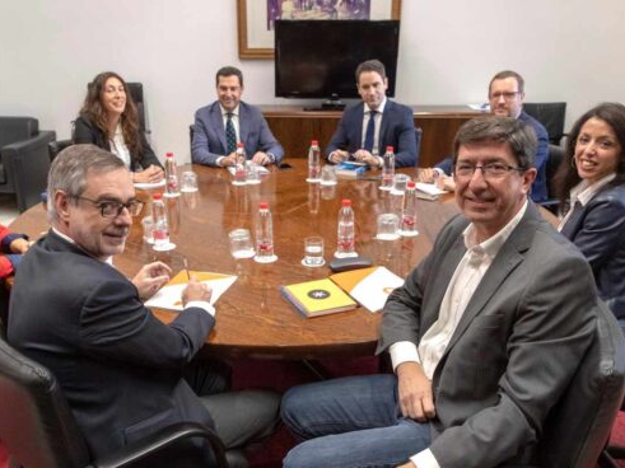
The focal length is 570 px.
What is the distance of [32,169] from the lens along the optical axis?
4592mm

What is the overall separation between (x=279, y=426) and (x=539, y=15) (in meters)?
4.61

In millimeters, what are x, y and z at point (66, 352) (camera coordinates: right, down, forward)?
(-517, 251, 1165)

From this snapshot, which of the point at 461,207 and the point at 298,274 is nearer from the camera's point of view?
the point at 461,207

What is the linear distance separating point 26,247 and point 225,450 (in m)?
1.20

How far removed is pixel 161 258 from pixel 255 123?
198 cm

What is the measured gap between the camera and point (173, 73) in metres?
5.11

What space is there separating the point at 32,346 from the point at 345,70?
4.15 meters

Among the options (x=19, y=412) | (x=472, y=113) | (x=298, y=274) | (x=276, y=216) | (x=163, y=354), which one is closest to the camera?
(x=19, y=412)

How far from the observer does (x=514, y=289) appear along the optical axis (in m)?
1.25

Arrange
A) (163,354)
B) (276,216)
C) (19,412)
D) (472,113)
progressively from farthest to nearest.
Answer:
(472,113) → (276,216) → (163,354) → (19,412)

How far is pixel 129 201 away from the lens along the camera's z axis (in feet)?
4.46

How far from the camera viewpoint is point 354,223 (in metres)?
2.35

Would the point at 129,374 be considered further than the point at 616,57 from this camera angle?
No

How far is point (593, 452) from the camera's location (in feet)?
3.83

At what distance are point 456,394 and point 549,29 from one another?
4.59m

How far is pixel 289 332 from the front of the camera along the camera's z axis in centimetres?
149

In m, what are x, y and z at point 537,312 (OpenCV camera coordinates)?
(0.45, 0.16, 1.19)

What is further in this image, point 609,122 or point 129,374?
point 609,122

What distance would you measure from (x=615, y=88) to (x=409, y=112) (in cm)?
264

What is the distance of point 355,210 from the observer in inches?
99.9

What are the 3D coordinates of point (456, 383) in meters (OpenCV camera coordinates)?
(0.33, 0.34, 1.32)

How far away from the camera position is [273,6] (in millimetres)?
4871
